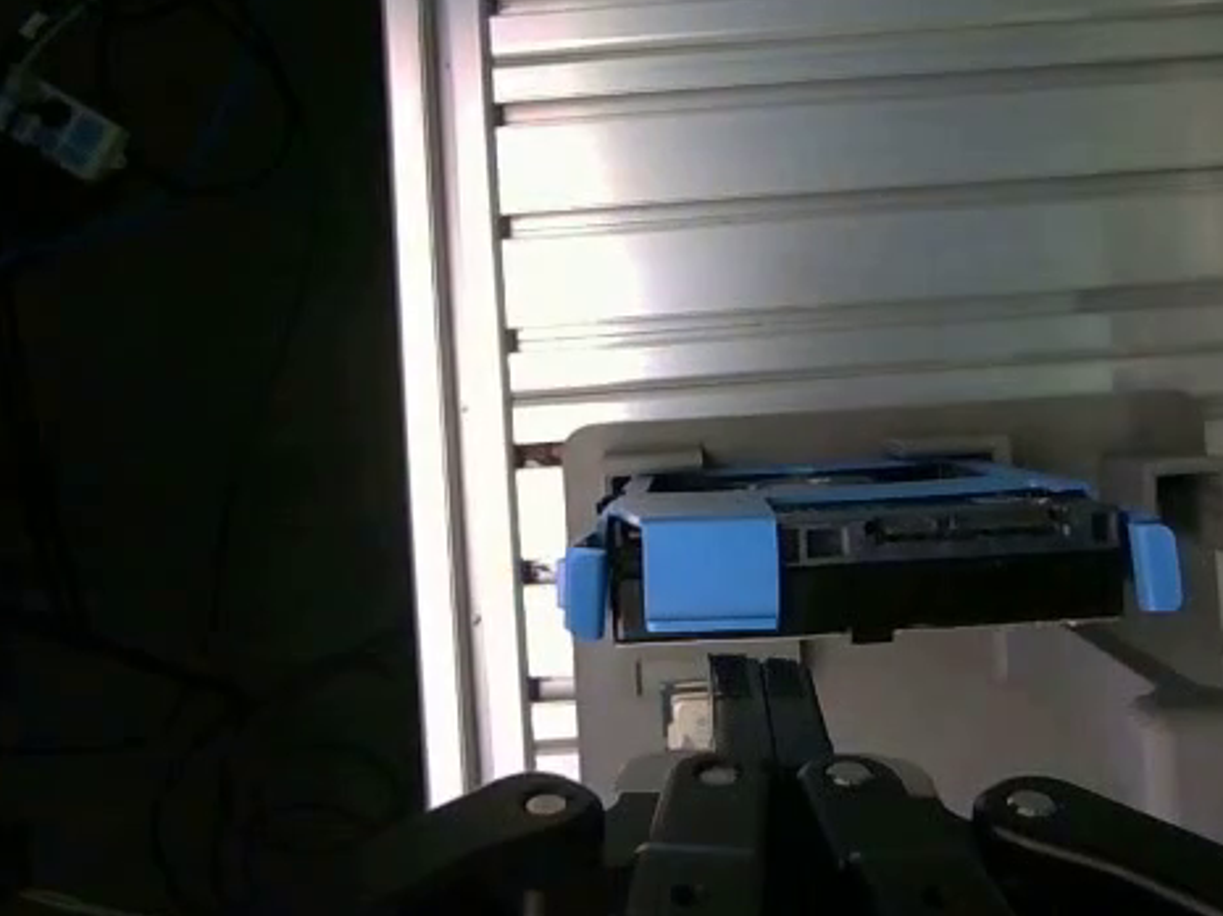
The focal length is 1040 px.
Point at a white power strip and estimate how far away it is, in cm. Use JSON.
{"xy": [32, 109], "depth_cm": 118.7}
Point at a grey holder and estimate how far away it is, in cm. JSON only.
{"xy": [1192, 733], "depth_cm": 21.0}
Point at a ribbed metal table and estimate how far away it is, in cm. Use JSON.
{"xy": [903, 59], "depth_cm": 36.6}
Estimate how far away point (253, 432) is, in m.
1.188
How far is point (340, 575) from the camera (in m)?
1.180
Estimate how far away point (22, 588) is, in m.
1.171
